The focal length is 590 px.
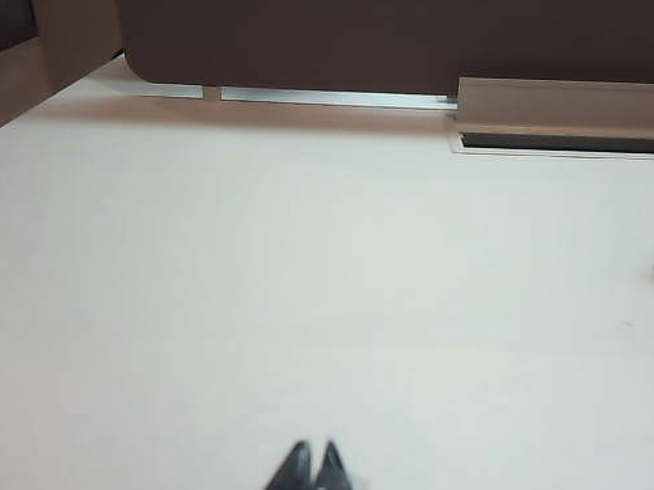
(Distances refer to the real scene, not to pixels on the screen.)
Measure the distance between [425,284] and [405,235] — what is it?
0.073 meters

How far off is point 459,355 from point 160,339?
0.180 m

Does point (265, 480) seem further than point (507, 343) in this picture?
No

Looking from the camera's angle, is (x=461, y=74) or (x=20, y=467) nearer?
(x=20, y=467)

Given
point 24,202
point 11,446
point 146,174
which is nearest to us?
point 11,446

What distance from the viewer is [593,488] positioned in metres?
0.272

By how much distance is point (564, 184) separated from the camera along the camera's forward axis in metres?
0.567

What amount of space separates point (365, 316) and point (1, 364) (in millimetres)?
211

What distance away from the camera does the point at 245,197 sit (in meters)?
0.543

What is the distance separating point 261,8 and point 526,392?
0.571 metres

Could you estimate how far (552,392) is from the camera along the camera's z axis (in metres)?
0.325

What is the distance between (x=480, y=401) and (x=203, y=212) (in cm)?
29.5

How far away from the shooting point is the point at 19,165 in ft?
1.977

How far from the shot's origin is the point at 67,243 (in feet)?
1.551

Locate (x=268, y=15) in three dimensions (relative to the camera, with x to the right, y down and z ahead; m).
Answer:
(-0.071, -0.279, 0.723)

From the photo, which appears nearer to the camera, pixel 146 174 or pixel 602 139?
pixel 146 174

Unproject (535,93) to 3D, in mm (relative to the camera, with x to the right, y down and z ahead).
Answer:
(254, -185, 706)

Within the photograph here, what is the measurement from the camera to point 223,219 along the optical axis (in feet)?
1.657

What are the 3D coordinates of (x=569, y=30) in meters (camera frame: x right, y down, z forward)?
(0.290, -0.257, 0.688)

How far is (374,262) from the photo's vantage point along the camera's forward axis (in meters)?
0.444

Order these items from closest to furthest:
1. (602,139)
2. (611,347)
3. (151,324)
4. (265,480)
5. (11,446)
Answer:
(265,480) → (11,446) → (611,347) → (151,324) → (602,139)

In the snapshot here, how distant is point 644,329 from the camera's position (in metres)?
0.371

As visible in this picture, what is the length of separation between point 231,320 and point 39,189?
0.278 m
